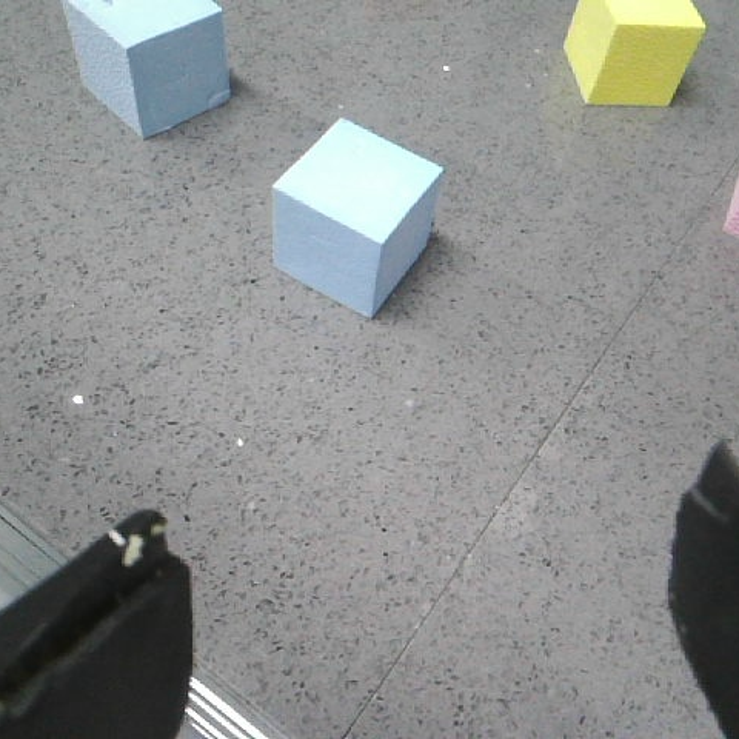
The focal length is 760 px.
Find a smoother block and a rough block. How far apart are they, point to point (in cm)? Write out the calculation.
Smoother block: at (356, 216), depth ≈ 34.3 cm
Rough block: at (147, 60), depth ≈ 40.0 cm
Gap in the image plane ≈ 14.5 cm
Depth gap = 40.0 - 34.3 = 5.7 cm
Straight-line distance = sqrt(gap in the image plane^2 + depth gap^2) = sqrt(14.5^2 + 5.7^2) = 15.6 cm
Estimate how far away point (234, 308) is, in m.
0.377
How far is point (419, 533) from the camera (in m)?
0.324
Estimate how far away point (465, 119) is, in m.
0.484
